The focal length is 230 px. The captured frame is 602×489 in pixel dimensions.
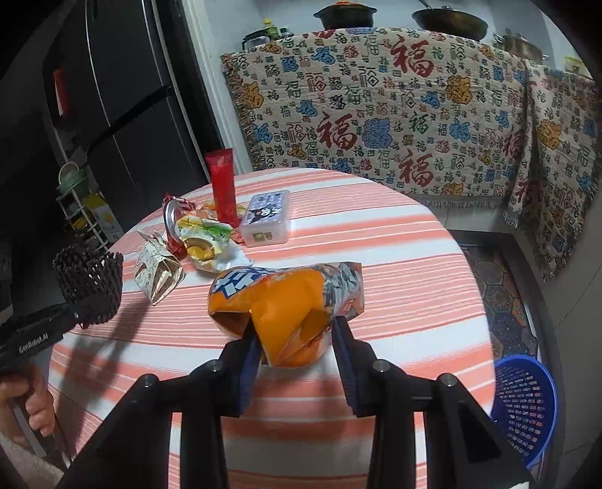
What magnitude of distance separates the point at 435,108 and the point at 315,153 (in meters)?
0.392

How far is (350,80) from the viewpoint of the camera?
462mm

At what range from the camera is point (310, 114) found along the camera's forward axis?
560 millimetres

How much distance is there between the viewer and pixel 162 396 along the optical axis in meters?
0.060

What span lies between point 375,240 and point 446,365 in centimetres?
15.8

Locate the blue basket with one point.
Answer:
(526, 410)

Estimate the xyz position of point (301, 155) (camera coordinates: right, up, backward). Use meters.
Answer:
(0.012, 0.316, -0.663)

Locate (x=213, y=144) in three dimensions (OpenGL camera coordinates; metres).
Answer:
(-0.264, 0.362, -0.640)

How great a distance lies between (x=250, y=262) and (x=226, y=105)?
58.9cm

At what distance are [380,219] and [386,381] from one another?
24.8 cm

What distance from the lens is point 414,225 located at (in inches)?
10.30

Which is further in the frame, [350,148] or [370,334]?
[350,148]

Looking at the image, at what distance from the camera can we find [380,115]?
0.515 meters

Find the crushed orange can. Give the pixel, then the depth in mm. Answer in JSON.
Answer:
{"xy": [286, 301], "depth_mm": 98}

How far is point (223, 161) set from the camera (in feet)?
0.789

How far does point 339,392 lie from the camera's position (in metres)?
0.145

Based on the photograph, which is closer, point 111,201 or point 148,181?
point 148,181

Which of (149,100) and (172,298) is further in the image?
(149,100)

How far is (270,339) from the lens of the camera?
0.302 feet
